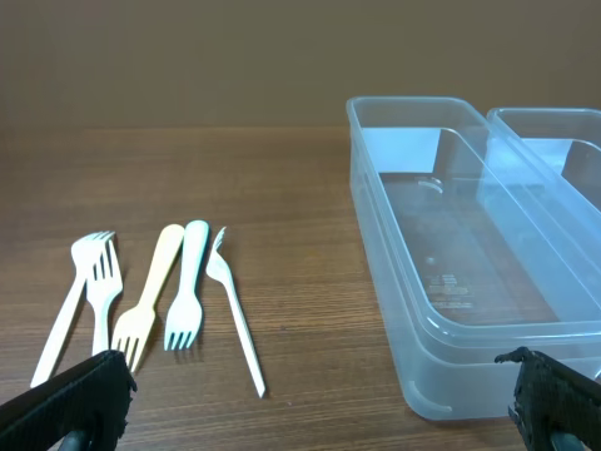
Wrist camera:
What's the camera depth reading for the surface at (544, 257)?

313 millimetres

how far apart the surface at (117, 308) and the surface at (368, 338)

197 millimetres

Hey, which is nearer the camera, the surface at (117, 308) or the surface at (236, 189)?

the surface at (117, 308)

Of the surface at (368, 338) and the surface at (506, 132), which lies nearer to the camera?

the surface at (368, 338)

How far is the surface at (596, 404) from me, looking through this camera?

65 millimetres

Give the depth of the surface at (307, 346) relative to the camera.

295 millimetres

